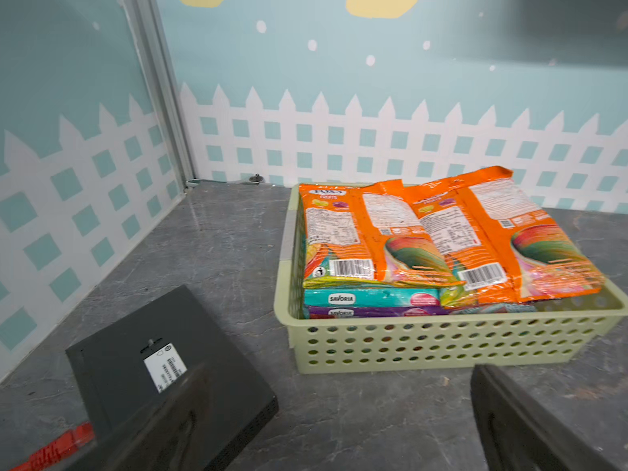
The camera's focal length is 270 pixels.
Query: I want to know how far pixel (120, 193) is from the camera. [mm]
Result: 433 mm
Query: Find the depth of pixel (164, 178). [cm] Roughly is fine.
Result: 53 cm
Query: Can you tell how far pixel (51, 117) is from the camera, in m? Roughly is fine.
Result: 0.33 m
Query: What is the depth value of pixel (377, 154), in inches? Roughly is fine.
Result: 20 in
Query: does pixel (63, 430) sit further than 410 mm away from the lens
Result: no
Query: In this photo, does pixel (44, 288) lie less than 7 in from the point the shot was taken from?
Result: no
